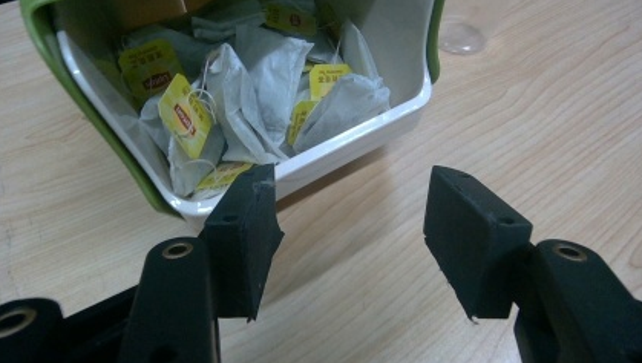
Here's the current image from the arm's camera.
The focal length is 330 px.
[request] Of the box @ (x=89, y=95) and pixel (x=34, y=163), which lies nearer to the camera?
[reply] box @ (x=89, y=95)
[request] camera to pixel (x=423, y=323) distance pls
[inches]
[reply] 6.5
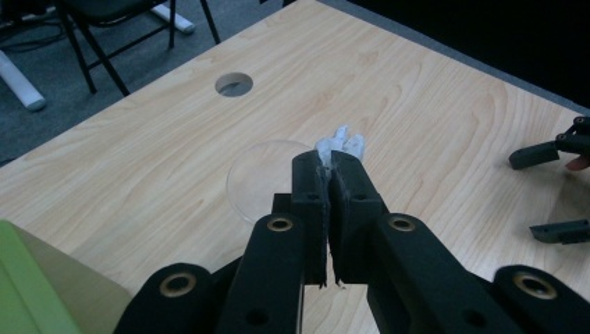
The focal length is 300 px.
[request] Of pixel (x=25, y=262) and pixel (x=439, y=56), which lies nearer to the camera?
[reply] pixel (x=25, y=262)
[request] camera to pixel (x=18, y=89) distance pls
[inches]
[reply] 49.7
